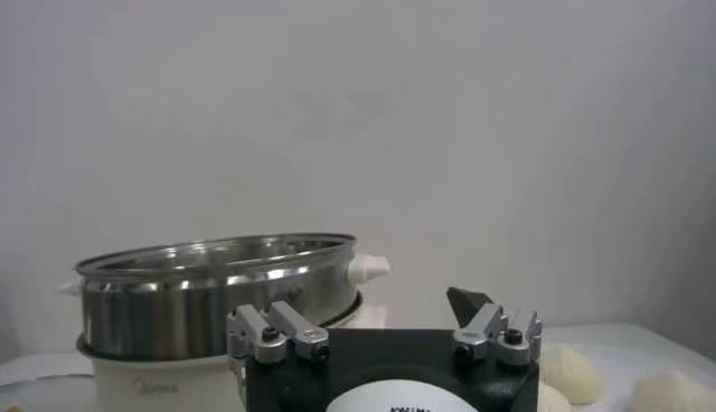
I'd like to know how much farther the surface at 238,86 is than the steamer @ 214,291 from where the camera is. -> approx. 413mm
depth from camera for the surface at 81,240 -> approx. 712mm
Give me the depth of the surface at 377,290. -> approx. 715mm
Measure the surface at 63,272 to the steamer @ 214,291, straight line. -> approx. 649mm
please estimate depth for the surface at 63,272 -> approx. 716mm
